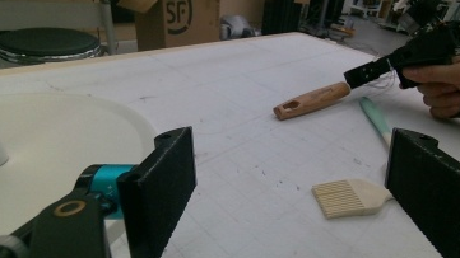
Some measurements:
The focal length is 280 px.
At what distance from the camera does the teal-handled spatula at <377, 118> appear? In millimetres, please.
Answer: Roughly 326 mm.
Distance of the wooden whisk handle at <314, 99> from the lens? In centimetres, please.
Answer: Roughly 32.5 cm.
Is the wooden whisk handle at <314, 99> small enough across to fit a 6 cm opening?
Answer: Yes.
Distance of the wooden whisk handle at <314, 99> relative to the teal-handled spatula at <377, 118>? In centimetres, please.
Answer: Roughly 7.9 cm.
